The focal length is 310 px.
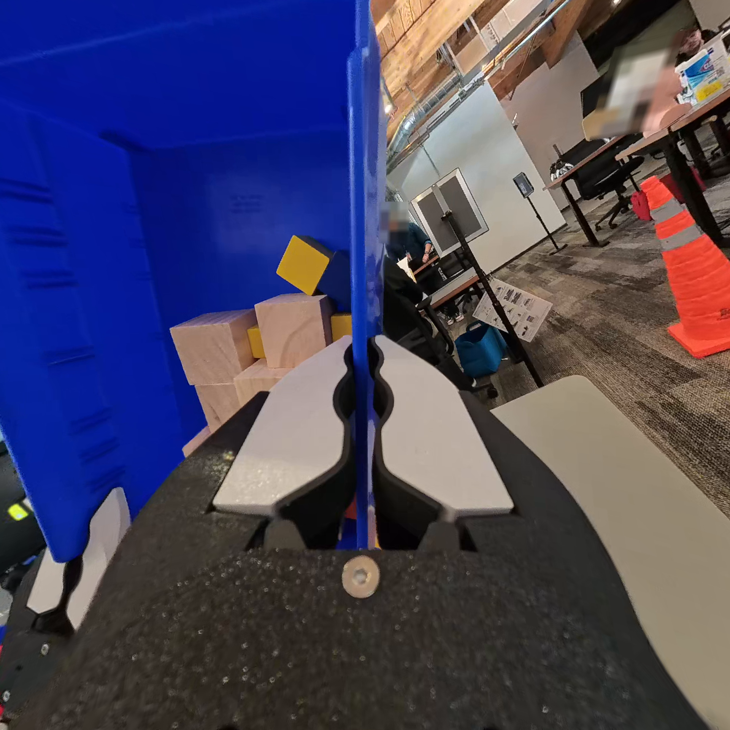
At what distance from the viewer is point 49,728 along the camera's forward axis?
38 millimetres

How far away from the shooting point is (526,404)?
0.444 meters

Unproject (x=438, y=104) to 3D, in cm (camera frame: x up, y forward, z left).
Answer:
(374.5, 440.1, -106.3)

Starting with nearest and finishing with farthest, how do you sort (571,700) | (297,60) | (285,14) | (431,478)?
(571,700)
(431,478)
(285,14)
(297,60)

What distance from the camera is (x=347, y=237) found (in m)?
0.190

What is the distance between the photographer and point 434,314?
172.8 cm

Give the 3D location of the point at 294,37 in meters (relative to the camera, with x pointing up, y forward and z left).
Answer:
(0.139, 0.130, 0.030)

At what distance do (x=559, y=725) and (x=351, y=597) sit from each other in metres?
0.028

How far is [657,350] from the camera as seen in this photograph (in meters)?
1.402

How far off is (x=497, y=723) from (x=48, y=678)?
31.8 centimetres

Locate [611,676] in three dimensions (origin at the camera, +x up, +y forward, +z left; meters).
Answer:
(-0.041, 0.040, -0.032)

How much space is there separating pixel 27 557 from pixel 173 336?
14.177 feet

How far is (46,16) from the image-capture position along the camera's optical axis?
0.416 feet

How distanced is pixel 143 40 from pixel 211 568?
0.210 meters

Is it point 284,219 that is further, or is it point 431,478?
point 284,219

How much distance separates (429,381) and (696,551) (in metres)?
0.240

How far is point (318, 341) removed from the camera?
0.171m

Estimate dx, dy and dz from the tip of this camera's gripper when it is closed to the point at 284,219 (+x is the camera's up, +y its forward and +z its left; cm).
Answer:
(8.3, 5.2, 5.0)

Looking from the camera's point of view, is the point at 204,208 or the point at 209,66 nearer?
the point at 209,66

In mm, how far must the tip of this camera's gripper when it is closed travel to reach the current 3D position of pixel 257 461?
82

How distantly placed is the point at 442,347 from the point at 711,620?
148.9cm

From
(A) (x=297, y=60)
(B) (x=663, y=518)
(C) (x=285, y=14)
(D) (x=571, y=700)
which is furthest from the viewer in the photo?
(B) (x=663, y=518)

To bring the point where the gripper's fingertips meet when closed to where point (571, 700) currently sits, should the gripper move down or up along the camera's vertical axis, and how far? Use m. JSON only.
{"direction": "down", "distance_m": 0.052}

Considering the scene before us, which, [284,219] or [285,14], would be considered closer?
[285,14]

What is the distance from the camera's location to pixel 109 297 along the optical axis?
0.210m

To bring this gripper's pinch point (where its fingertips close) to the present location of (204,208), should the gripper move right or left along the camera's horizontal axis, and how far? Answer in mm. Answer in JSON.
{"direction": "left", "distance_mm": 107}

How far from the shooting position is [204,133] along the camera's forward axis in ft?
0.620
